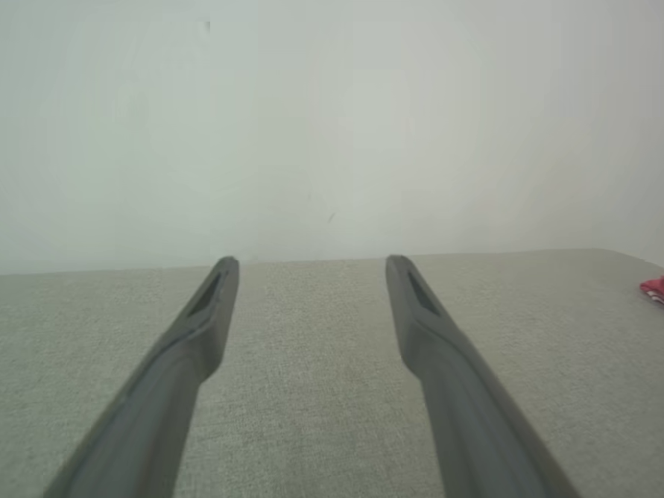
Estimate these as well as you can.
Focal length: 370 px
I need to know: is the pale wall seen at [276, 123] nearer the camera than the spot at pixel [489, 331] is?
A: Yes B: No
B
I need to know: is the spot at pixel [606, 315] nearer the camera than the spot at pixel [67, 258] is?
A: Yes B: No
A
I need to know: is the spot at pixel [319, 246] nearer the camera than the spot at pixel [15, 116] is?
A: Yes B: No
B
How far off is the spot at pixel [136, 94] from whoever took this picture?
A: 75.4 centimeters B: 41.5 centimeters
B
The spot at pixel [94, 174]: less than 70 centimeters from camera?
A: No B: Yes
B
Please determine how far apart the spot at pixel [319, 246] and the pale wall seen at [276, 123] are.
A: 28.2 centimeters B: 10.0 centimeters C: 14.2 centimeters D: 20.0 centimeters
D
how far is it the spot at pixel [94, 174] to the spot at pixel [606, 315]
A: 59.7 centimeters B: 29.5 centimeters
A
